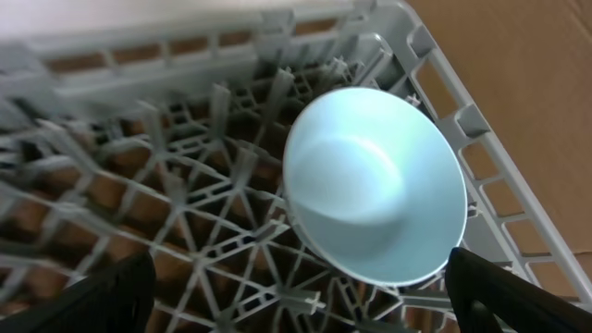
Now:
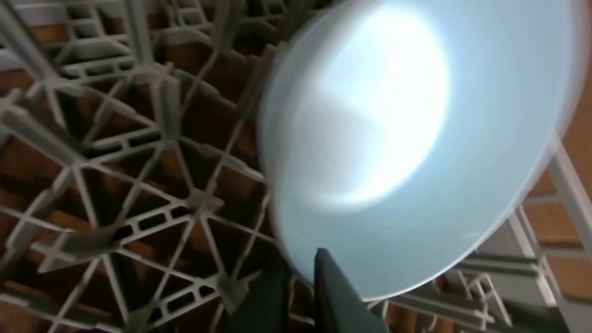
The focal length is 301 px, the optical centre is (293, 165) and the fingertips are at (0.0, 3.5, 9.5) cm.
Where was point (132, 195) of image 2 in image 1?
[216, 229]
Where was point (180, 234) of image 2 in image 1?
[248, 256]
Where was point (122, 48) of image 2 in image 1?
[204, 128]
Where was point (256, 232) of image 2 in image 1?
[302, 252]
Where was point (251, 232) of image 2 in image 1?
[298, 253]
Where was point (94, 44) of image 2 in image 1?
[187, 128]
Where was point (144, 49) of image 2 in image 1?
[220, 129]
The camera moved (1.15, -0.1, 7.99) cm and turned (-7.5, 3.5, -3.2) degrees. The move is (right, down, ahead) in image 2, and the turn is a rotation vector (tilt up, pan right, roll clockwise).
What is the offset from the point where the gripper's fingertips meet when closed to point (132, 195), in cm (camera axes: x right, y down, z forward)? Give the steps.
Same point in image 1: (216, 229)
Lens distortion: small
With the camera's turn undone = (216, 229) rotated by (7.5, -3.5, 3.2) degrees = (195, 185)
Parallax in x = 195 - 132 = 63 px
Pixels from centre = 195 - 293 = -98 px
Depth = (focal length * move right - pixels from centre * move ahead) / parallax = (301 * 1.15 - (-98) * 7.99) / 63 = (346.15 - (-783.02)) / 63 = 1129.17 / 63 = 17.9 cm
Right of the camera = (x - centre x) * depth / focal length = (132 - 293) * 17.9 / 301 = -9.6 cm
Down from the camera = (y - centre y) * depth / focal length = (195 - 165) * 17.9 / 301 = 1.8 cm
From the fingertips = (right, down, depth) - fingertips = (-9.6, 1.8, 17.9) - (0.0, 3.5, 9.5) = (-9.6, -1.7, 8.4) cm
Would closing now pinch that exact spot? no
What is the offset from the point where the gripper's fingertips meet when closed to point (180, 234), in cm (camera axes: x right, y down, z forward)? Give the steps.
Same point in image 1: (248, 256)
Lens distortion: small
With the camera's turn undone = (248, 256) rotated by (7.5, -3.5, 3.2) degrees = (227, 212)
Parallax in x = 227 - 180 = 47 px
Pixels from centre = 227 - 293 = -66 px
Depth = (focal length * move right - pixels from centre * move ahead) / parallax = (301 * 1.15 - (-66) * 7.99) / 47 = (346.15 - (-527.34)) / 47 = 873.49 / 47 = 18.6 cm
Right of the camera = (x - centre x) * depth / focal length = (180 - 293) * 18.6 / 301 = -7.0 cm
Down from the camera = (y - centre y) * depth / focal length = (234 - 165) * 18.6 / 301 = 4.3 cm
From the fingertips = (right, down, depth) - fingertips = (-7.0, 4.3, 18.6) - (0.0, 3.5, 9.5) = (-7.0, 0.8, 9.1) cm
Would closing now pinch that exact spot? no
